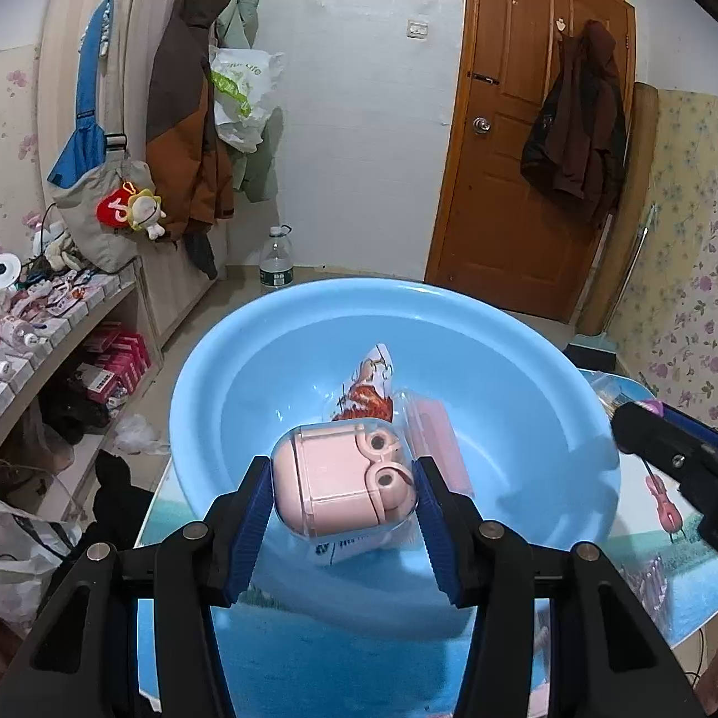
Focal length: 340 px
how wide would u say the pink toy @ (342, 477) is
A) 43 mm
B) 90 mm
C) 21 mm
A
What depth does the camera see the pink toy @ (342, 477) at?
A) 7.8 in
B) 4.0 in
B
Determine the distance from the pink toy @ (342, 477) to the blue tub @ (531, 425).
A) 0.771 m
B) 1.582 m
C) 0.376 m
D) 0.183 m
D
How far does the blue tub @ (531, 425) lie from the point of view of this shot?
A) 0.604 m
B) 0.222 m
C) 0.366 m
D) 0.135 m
B
